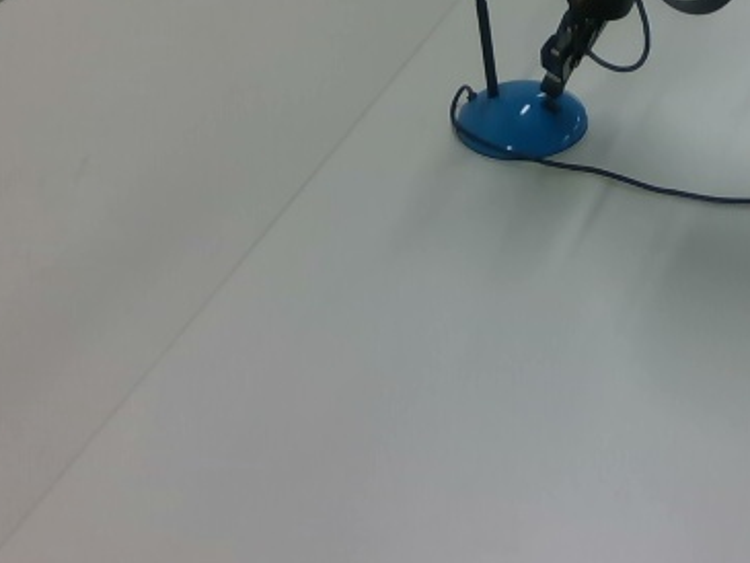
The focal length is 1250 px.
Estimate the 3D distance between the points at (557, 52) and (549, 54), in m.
0.008
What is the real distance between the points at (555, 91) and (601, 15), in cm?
12.8
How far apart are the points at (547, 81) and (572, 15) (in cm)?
10.4
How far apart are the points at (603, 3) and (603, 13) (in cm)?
1.2
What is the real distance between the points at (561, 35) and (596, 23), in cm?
5.6
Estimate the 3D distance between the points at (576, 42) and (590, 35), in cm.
1.7
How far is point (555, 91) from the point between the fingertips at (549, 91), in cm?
1.4
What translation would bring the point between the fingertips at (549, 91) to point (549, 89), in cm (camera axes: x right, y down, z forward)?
-0.1, -0.1, -1.7
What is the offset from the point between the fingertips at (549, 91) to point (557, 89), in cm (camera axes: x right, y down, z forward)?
0.8, -0.1, -1.5
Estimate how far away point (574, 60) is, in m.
1.241
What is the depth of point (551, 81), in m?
1.271
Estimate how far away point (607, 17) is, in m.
1.181
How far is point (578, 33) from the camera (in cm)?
119.2
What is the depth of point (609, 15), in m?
1.179
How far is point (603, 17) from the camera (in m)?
1.180
